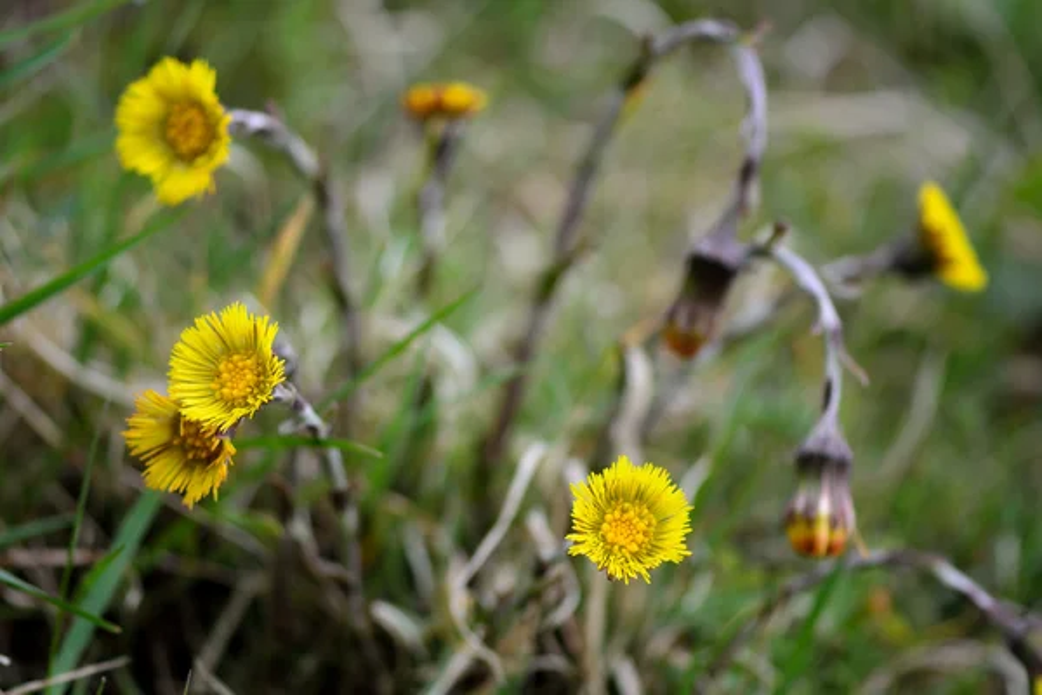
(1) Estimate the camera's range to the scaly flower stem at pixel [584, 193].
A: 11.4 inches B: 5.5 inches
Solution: A
